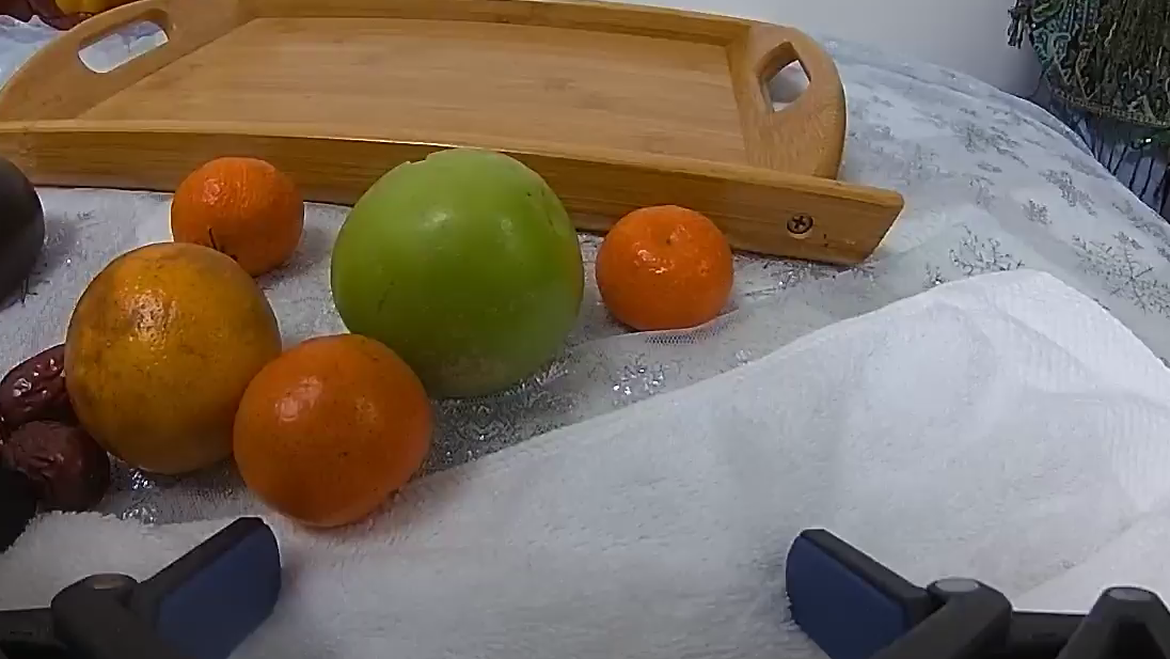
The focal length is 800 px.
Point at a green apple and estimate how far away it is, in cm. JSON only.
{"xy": [458, 254], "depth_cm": 16.5}
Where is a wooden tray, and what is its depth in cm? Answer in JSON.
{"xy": [623, 106], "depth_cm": 32.9}
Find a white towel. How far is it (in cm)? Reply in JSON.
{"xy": [588, 582], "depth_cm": 14.7}
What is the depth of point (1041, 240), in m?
0.281
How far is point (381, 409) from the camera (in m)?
0.151
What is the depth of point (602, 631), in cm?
13.8
